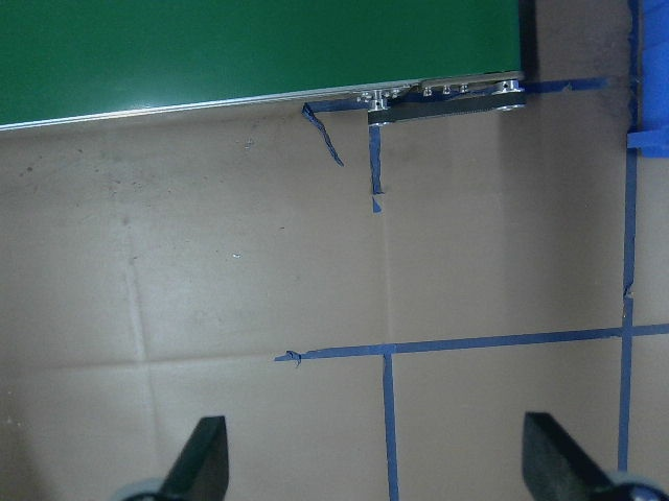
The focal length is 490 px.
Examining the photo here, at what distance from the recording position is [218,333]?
490 mm

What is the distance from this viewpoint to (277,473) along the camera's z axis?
0.52 meters

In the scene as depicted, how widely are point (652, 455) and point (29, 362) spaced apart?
2.151ft

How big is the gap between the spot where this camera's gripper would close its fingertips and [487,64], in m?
0.31

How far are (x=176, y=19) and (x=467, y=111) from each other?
0.779 feet

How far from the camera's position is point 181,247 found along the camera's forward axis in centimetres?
47.5

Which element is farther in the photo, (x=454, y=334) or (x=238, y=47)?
(x=454, y=334)

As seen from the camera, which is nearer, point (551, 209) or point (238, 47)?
point (238, 47)

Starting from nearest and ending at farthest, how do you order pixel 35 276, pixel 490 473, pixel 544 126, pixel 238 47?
pixel 238 47 → pixel 544 126 → pixel 35 276 → pixel 490 473

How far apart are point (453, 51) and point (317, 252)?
0.702 feet

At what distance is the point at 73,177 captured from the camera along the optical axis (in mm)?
464

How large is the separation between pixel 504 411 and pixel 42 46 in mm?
532

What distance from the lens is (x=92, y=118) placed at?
386 millimetres

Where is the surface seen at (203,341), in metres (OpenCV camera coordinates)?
(-0.135, 0.092, 0.492)

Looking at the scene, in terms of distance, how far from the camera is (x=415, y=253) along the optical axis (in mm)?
473

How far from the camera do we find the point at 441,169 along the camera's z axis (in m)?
0.46

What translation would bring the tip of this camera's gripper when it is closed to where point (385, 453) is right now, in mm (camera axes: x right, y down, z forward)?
(39, 156, 351)

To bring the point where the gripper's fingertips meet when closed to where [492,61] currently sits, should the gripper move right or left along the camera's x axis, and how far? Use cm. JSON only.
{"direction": "right", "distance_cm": 10.8}

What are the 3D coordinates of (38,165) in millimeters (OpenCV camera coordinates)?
(-285, -81, 462)

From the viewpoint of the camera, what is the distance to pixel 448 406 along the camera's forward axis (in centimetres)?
50.0

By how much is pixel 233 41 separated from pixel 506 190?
0.28 meters

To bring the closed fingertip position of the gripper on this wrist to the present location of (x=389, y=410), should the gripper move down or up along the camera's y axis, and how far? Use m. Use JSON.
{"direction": "down", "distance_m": 0.108}

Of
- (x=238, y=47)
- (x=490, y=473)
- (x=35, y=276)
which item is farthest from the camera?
(x=490, y=473)

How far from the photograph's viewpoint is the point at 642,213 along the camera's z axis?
463mm

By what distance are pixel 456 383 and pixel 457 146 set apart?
0.24m

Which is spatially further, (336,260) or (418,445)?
(418,445)

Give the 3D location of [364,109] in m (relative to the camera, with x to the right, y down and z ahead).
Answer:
(0.025, -0.131, 0.450)
